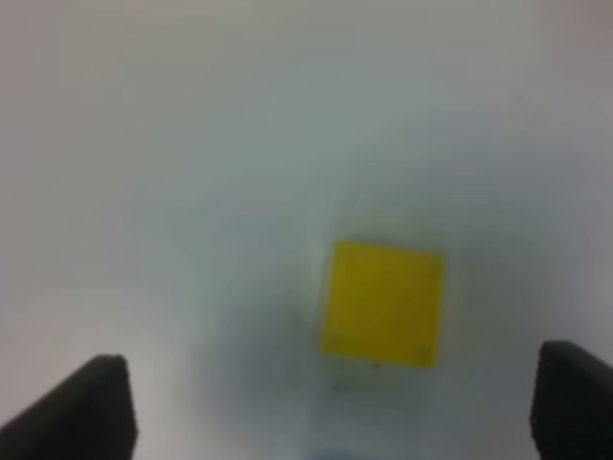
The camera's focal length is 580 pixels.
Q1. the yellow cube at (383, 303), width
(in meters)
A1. 0.039

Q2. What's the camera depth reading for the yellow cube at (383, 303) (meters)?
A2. 0.201

